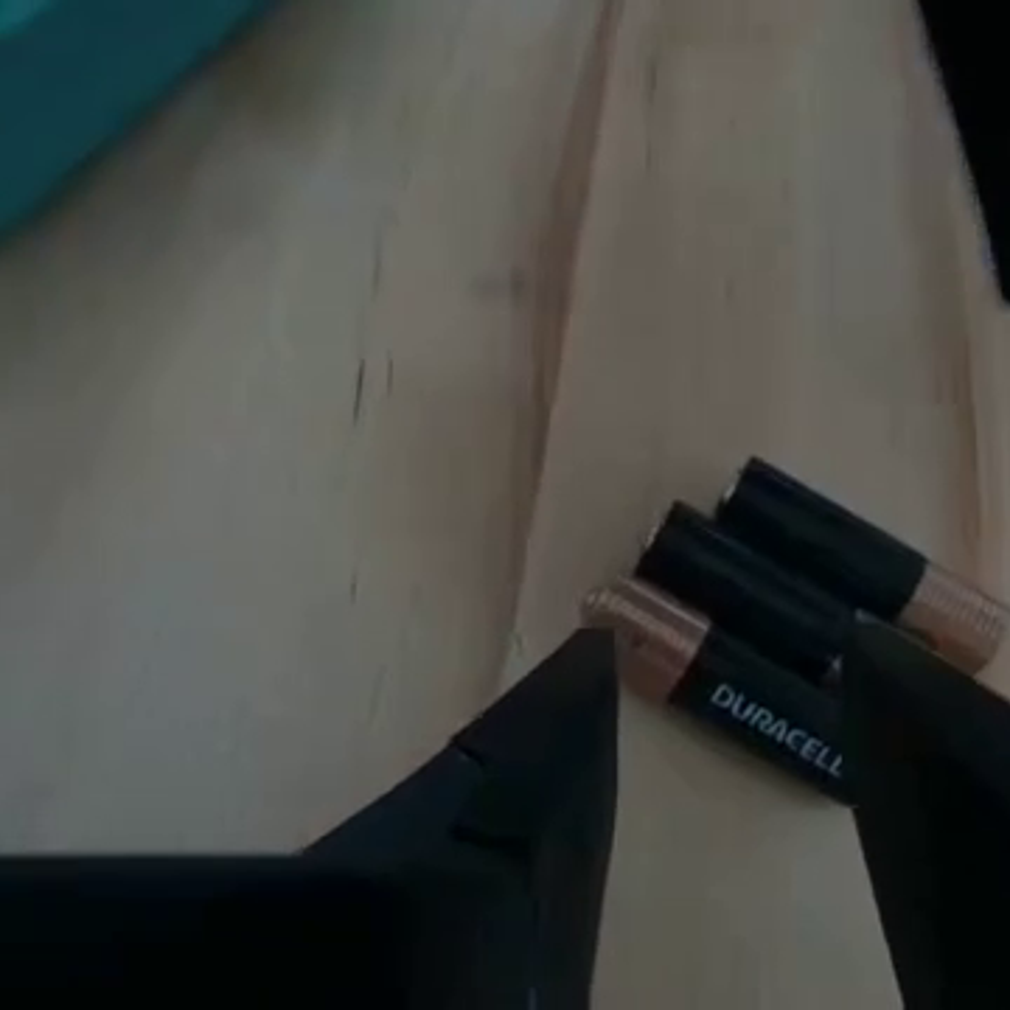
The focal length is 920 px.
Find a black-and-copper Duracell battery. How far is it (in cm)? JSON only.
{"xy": [871, 570], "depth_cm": 14.4}
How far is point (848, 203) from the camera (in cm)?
19.1
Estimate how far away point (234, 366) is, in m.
0.148
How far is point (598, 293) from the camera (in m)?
0.168
